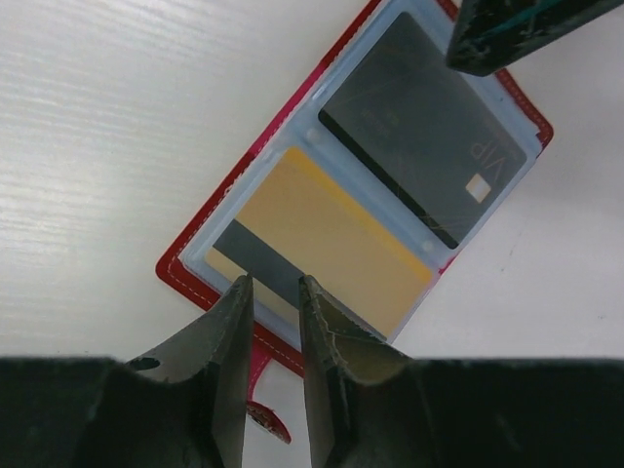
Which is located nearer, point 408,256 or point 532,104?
point 408,256

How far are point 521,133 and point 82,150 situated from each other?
0.181m

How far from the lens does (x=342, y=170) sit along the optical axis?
16.6 centimetres

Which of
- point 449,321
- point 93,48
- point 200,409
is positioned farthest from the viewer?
point 449,321

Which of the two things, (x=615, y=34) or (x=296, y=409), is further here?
(x=615, y=34)

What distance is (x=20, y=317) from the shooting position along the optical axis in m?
0.142

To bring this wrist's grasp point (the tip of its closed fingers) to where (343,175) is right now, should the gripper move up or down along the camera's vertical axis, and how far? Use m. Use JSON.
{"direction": "up", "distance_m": 0.040}

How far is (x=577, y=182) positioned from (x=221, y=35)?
7.48 inches

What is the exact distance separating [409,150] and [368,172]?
2.0cm

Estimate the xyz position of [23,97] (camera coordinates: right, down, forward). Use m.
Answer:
(-0.096, -0.045, 0.132)

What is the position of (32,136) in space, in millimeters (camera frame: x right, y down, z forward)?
(-94, -33, 135)

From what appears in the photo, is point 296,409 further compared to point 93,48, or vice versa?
point 296,409

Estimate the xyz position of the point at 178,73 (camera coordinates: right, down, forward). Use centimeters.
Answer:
(-4.8, -5.8, 14.8)

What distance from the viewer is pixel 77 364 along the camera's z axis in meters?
0.032

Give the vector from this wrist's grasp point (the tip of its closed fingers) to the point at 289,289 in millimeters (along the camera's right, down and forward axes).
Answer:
(4, 4, 16)

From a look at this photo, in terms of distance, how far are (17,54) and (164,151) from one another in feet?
0.180

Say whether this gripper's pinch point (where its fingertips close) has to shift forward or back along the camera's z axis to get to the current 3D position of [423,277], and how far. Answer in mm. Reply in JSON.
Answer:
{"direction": "forward", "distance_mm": 38}

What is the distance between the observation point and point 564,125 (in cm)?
21.6

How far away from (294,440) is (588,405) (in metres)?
0.178

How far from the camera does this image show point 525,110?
20.4 cm

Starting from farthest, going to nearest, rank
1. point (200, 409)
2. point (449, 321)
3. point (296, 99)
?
point (449, 321) → point (296, 99) → point (200, 409)

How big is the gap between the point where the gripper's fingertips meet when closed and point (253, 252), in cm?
1.6

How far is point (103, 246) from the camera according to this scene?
14.8 cm

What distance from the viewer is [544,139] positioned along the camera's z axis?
209 millimetres

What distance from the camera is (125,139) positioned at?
5.72 inches

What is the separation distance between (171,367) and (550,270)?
0.713 ft

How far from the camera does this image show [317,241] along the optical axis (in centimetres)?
16.6
